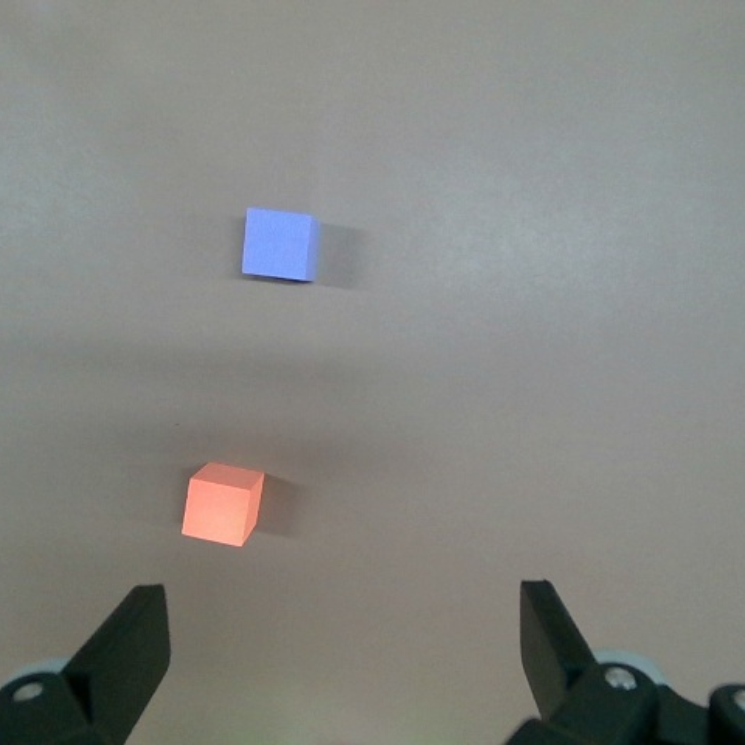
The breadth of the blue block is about 68 mm.
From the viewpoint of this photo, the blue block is 554 mm away.
